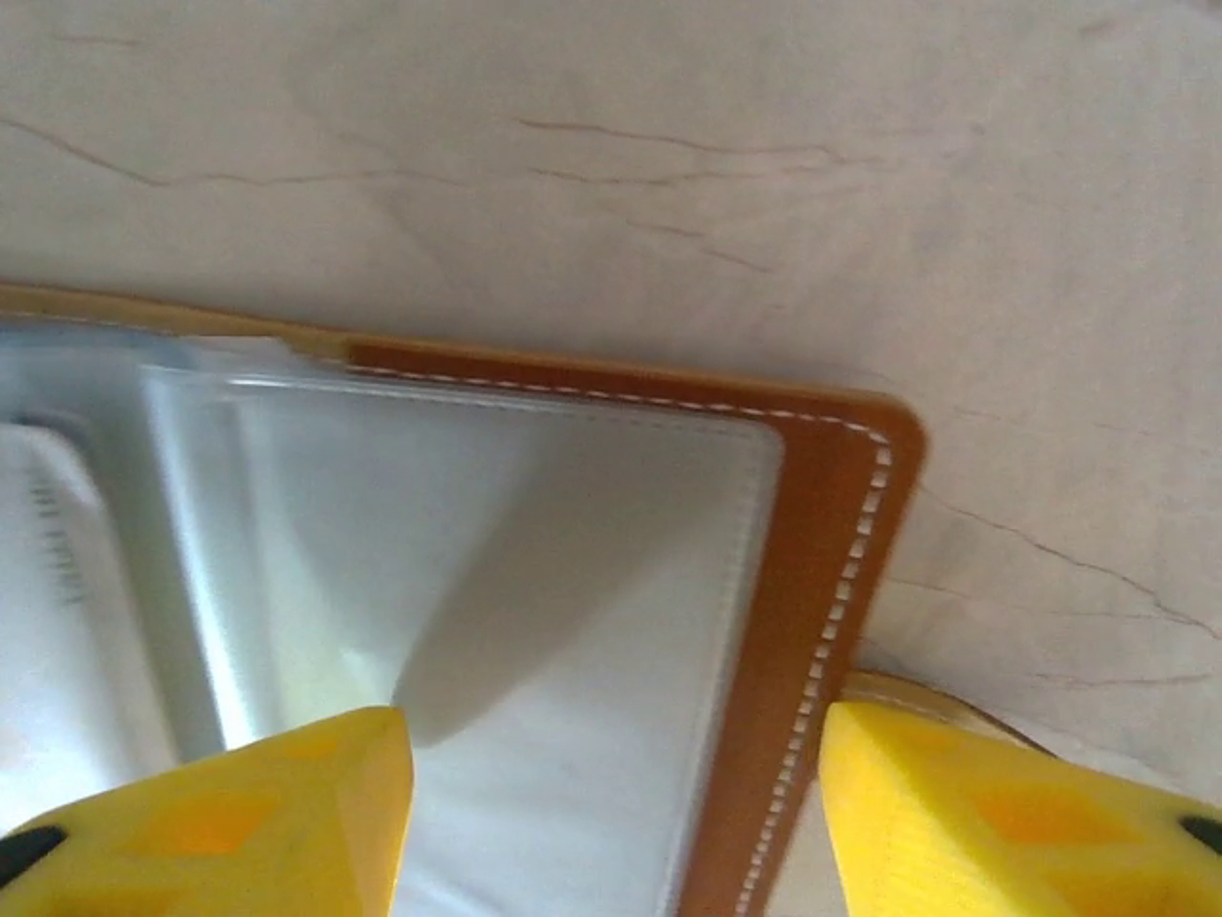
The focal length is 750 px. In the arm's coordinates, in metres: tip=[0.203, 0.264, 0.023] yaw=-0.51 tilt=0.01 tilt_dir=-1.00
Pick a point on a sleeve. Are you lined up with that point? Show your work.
Sleeve: at (535, 574)
Where the gripper would land: (612, 690)
Gap right in the picture ≈ -0.010 m
Gap up in the picture ≈ 0.020 m
Picture right, in the arm's axes = (cos(yaw), sin(yaw)) = (cos(-0.51), sin(-0.51)) = (0.873, -0.488)
Picture up, in the arm's axes = (-sin(yaw), cos(yaw)) = (0.488, 0.873)
Move = gap right · picture right + gap up · picture up = -0.010 · (0.873, -0.488) + 0.020 · (0.488, 0.873) = (0.001, 0.022) m
New position = tip + move = (0.203, 0.264) + (0.001, 0.022) = (0.204, 0.286) m
Length of the move = √(0.001² + 0.022²) = 0.022 m
Lined up (within 0.02 m)? 0.022 ≥ 0.02, so no
